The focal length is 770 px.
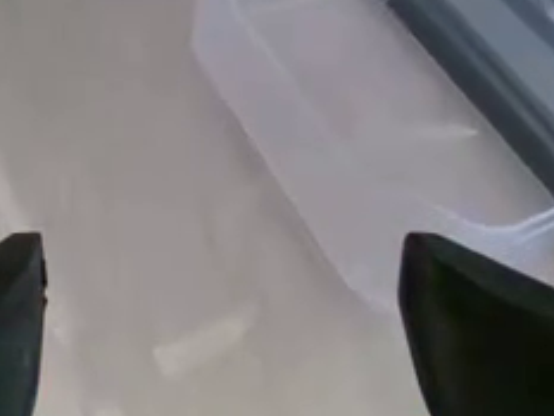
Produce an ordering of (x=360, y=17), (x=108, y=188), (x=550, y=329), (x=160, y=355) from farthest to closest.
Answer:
(x=360, y=17) → (x=108, y=188) → (x=160, y=355) → (x=550, y=329)

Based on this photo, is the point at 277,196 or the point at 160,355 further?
the point at 277,196

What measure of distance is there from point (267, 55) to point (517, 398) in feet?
0.842

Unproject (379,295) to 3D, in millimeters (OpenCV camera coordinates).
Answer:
(40, 35, 331)

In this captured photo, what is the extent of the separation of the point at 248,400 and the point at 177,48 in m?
0.181

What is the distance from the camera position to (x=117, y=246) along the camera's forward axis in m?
0.315

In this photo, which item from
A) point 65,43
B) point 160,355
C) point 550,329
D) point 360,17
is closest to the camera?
point 550,329

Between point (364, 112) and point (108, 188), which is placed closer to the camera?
point (108, 188)

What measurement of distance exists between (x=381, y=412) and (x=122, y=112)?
170mm

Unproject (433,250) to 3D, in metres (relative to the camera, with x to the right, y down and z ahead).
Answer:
(0.019, 0.005, 0.103)

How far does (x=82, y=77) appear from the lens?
360 mm

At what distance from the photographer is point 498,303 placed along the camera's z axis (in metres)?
0.087

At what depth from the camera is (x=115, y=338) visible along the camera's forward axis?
0.962 feet

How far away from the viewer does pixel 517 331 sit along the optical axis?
0.273 ft

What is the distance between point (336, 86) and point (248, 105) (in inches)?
2.42

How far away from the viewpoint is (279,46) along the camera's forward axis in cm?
40.3

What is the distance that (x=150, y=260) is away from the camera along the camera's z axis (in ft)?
1.035

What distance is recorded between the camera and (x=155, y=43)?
385 mm

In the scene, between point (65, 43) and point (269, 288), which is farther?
point (65, 43)

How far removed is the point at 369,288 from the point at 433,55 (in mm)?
155

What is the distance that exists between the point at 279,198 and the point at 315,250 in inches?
1.13

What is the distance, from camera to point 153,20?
393 mm

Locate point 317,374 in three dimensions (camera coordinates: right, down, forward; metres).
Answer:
(0.014, 0.063, 0.310)
